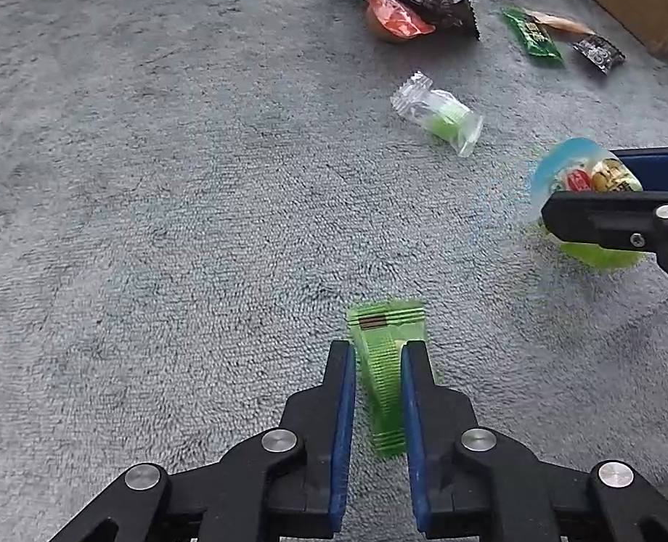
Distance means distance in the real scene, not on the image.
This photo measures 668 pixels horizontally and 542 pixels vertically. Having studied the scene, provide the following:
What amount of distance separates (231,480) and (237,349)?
0.06 m

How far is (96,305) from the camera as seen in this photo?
133mm

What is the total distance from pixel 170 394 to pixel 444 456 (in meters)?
0.08

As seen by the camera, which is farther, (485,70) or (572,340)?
(485,70)

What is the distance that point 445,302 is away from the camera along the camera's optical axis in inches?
5.64

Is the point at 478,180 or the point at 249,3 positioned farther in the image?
the point at 249,3

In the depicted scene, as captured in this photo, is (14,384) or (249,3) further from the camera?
(249,3)

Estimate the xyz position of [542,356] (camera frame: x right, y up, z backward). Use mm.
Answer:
(70, -30, -138)

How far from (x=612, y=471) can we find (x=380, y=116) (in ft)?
0.49

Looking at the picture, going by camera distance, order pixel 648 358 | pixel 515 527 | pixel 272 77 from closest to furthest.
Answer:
pixel 515 527 < pixel 648 358 < pixel 272 77

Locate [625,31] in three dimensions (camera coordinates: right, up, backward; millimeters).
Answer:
(199, 164, -227)

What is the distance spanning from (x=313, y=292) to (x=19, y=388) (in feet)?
0.35

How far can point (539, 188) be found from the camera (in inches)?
5.93

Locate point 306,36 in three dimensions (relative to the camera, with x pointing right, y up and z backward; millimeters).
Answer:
(-15, 108, -187)

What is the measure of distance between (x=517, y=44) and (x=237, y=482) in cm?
23.3

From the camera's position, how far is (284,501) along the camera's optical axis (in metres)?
0.07

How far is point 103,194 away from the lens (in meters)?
0.15

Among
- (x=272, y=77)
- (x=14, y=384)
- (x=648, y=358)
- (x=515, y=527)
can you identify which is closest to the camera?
(x=515, y=527)

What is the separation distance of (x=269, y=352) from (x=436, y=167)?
0.302ft

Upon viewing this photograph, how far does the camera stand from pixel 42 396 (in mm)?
119

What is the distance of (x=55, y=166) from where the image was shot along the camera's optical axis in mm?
150

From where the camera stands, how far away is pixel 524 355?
138 millimetres

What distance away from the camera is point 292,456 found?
7.8 centimetres
